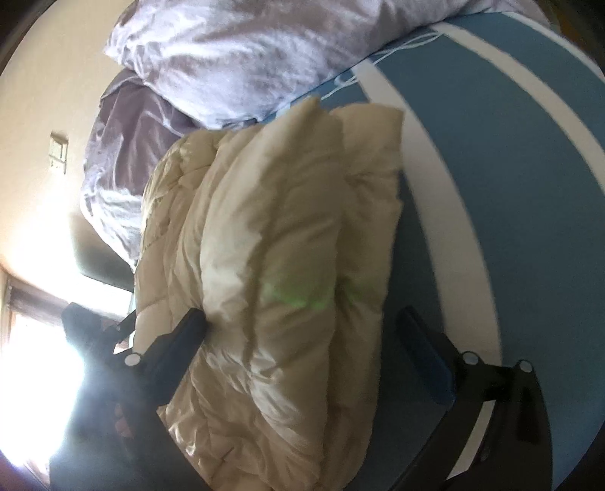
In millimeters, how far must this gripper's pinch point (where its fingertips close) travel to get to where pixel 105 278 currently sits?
1270

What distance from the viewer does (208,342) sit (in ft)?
0.319

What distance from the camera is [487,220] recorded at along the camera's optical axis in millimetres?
96

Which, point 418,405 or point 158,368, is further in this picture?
point 418,405

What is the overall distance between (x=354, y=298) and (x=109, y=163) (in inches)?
21.83

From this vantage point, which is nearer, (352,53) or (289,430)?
(289,430)

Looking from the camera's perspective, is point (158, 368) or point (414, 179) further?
point (414, 179)

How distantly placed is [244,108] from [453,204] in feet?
0.963

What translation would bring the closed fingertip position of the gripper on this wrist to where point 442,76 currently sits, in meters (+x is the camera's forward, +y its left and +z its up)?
(0.004, -0.124, 0.186)

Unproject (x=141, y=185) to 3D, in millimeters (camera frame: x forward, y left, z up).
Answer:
(383, 328, 126)

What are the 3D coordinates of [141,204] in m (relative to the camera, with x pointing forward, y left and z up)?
(0.411, 0.346, 0.092)

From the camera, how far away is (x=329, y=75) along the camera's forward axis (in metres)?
0.235

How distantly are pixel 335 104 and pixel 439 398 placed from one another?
26.4cm

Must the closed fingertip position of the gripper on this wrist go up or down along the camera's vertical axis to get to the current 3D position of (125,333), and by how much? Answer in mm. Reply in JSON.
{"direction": "down", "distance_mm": 63}

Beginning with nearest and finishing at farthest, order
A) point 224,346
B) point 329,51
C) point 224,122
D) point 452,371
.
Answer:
point 452,371
point 224,346
point 329,51
point 224,122

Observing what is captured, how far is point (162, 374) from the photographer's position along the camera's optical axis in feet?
0.208

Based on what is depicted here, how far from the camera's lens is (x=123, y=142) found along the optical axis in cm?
33.3

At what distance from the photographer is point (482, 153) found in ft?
0.339

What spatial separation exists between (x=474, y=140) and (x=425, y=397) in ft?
0.518

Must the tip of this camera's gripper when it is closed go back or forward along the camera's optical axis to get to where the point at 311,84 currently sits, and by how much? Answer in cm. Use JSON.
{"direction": "forward", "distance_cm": 11.9}

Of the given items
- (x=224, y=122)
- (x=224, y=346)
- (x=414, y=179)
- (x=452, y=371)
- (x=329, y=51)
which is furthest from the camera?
(x=224, y=122)

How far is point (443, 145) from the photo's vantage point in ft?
0.407

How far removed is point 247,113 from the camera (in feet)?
0.961

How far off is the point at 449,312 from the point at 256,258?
0.098m

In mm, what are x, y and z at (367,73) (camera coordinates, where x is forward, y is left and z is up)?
(200, -75, 196)

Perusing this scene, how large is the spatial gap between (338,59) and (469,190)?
0.223 meters

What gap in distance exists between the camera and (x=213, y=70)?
0.715 ft
